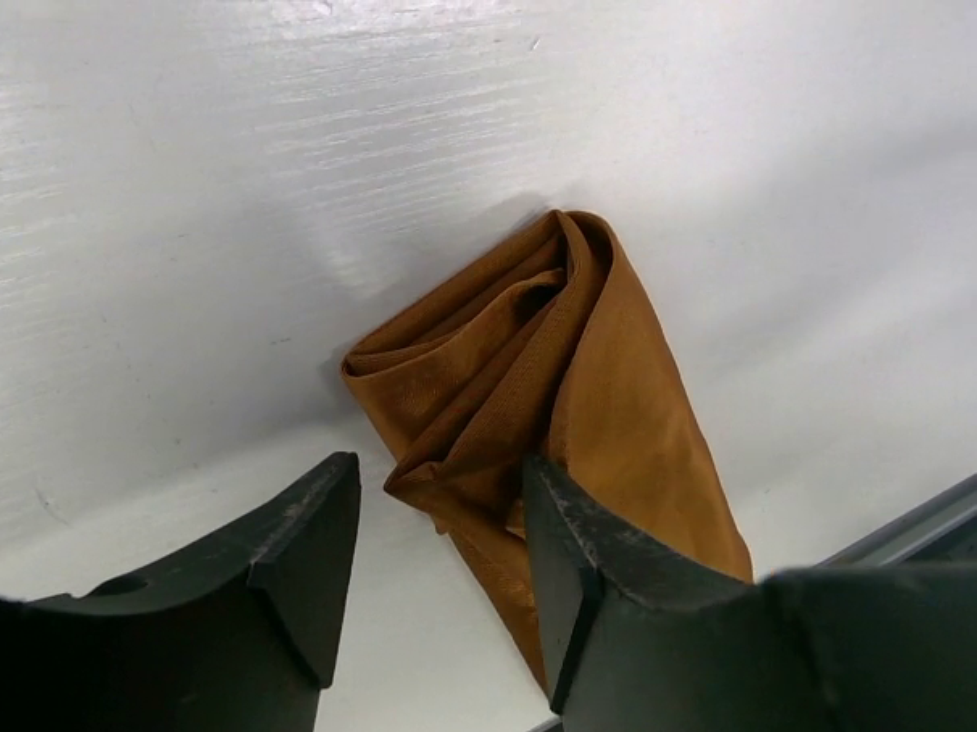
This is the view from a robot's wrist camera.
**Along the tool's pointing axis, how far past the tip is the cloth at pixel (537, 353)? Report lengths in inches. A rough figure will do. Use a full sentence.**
In the pointing direction, the distance still to close between the jaws and the cloth is 1 in.

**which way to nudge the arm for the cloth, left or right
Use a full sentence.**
To center on the cloth, the arm must translate right.

